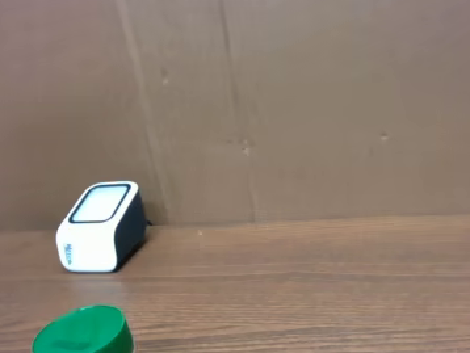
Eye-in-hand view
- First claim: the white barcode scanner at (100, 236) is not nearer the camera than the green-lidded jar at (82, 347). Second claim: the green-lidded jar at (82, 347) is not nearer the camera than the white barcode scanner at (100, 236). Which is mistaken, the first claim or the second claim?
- The second claim
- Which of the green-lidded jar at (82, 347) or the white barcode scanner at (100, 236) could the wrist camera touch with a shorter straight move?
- The green-lidded jar
